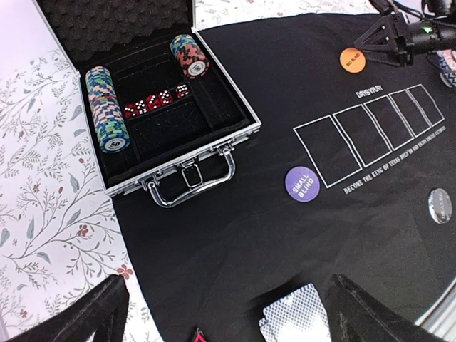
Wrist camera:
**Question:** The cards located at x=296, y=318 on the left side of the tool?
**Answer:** No

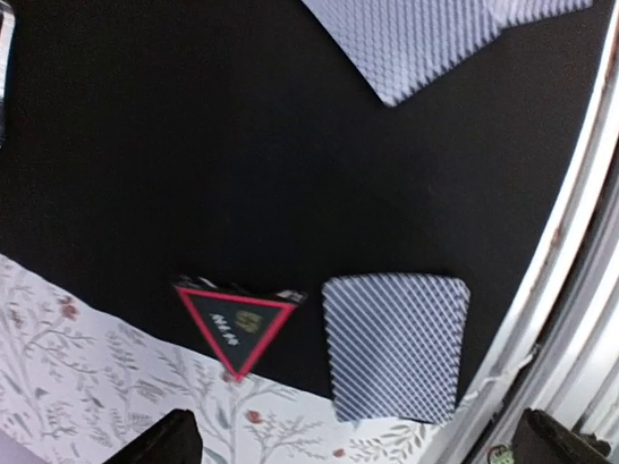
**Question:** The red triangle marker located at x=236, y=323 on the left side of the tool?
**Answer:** Yes

